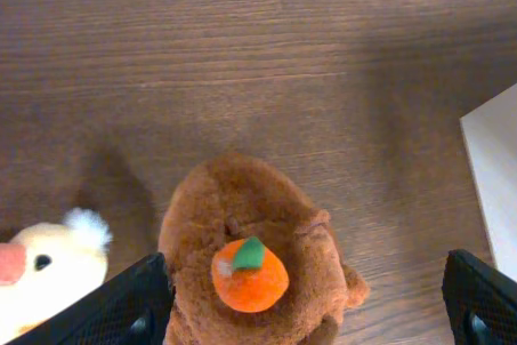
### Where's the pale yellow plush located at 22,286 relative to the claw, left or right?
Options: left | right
left

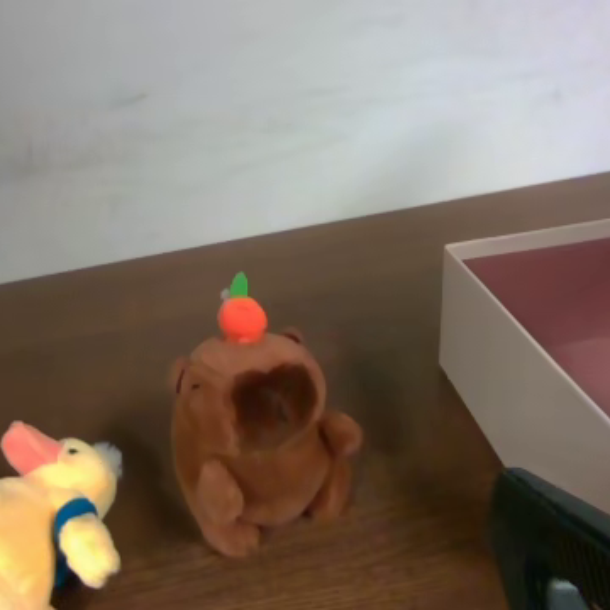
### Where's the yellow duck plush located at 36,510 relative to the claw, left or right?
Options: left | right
left

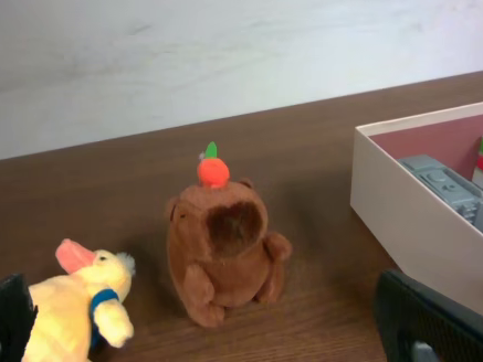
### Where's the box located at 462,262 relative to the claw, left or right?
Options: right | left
right

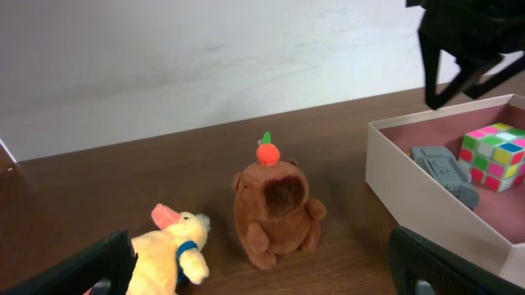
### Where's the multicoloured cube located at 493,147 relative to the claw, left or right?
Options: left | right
right

